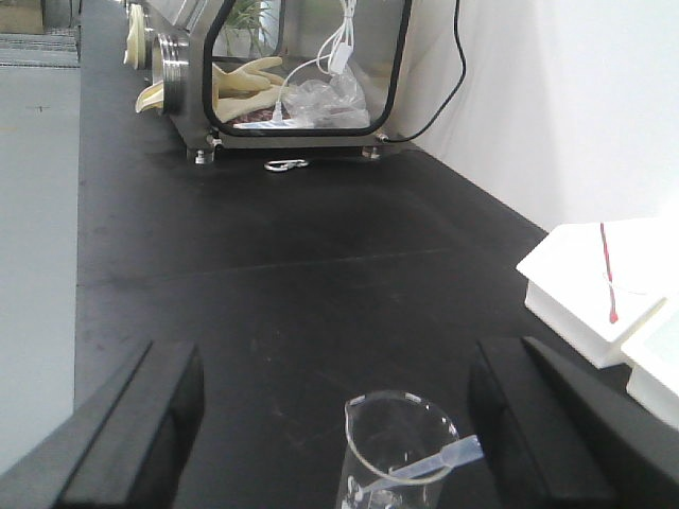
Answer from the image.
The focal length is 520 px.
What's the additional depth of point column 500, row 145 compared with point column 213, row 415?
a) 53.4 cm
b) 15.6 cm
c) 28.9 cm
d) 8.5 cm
a
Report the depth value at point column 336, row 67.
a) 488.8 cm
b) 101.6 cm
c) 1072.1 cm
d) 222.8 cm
b
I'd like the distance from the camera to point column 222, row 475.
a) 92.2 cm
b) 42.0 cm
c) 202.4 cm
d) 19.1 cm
b
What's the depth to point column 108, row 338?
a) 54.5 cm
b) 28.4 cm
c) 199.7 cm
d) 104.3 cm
a
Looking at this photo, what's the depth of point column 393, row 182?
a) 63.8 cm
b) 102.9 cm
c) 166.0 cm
b
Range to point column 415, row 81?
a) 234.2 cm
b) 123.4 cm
b
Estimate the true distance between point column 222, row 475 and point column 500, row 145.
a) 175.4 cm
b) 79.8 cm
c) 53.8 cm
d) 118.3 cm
b
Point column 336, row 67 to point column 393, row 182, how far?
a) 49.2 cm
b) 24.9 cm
b
